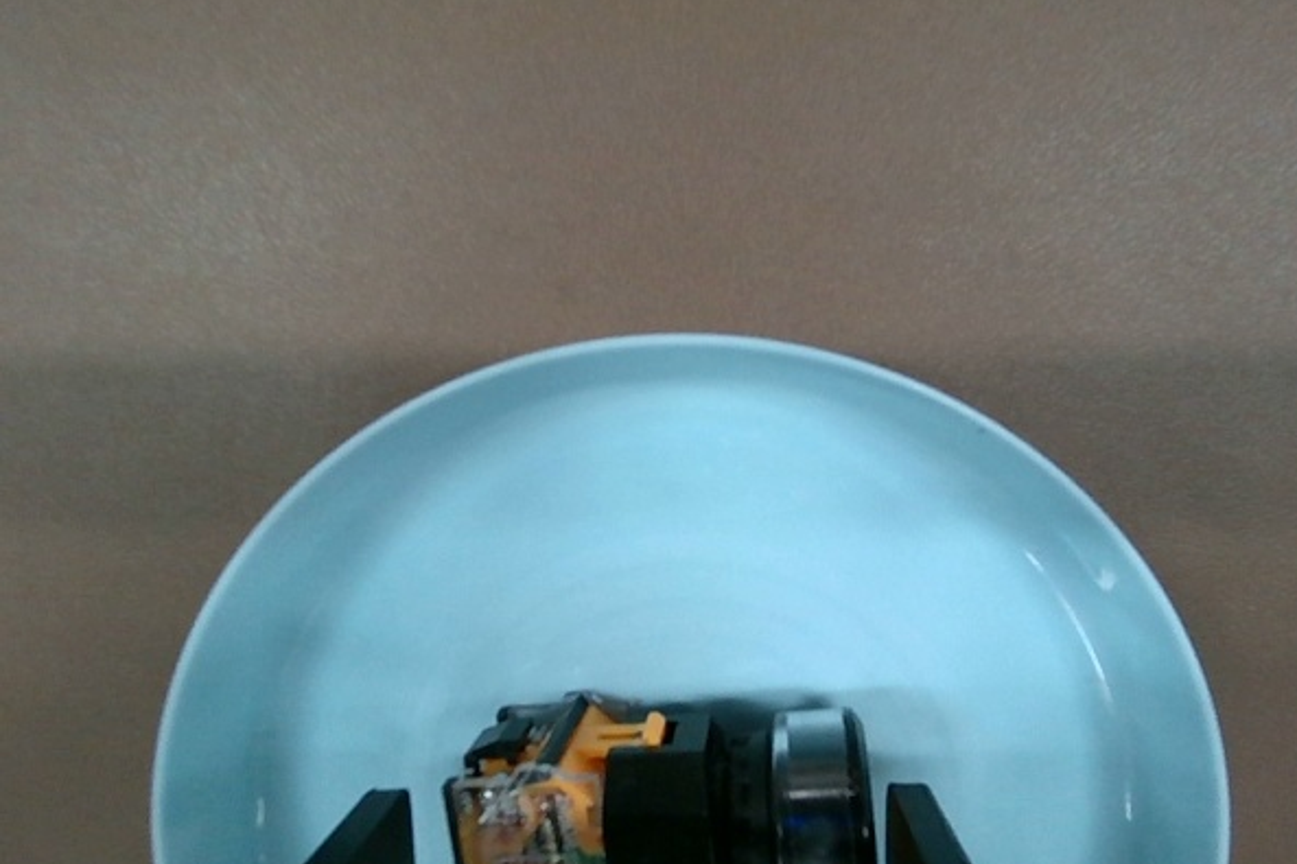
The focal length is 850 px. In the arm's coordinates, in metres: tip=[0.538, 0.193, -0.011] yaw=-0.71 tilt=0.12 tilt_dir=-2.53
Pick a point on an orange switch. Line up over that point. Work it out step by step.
Orange switch: at (657, 830)
Spot straight below the gripper: (653, 806)
Error right in the picture ~ 0.004 m
Error up in the picture ~ 0.015 m, after correcting for the viewing angle (in raw pixels, the point is below the landing spot)
Picture right, in the arm's axes = (cos(yaw), sin(yaw)) = (cos(-0.71), sin(-0.71)) = (0.758, -0.652)
Picture up, in the arm's axes = (-sin(yaw), cos(yaw)) = (0.652, 0.758)
Move = error right * picture right + error up * picture up = 0.004 * (0.758, -0.652) + 0.015 * (0.652, 0.758) = (0.013, 0.009) m
New position = tip + move = (0.538, 0.193) + (0.013, 0.009) = (0.551, 0.202) m
Length of the move = sqrt(0.013**2 + 0.009**2) = 0.016 m
Lined up to begin with (within 0.02 m)? 0.016 < 0.02, so yes
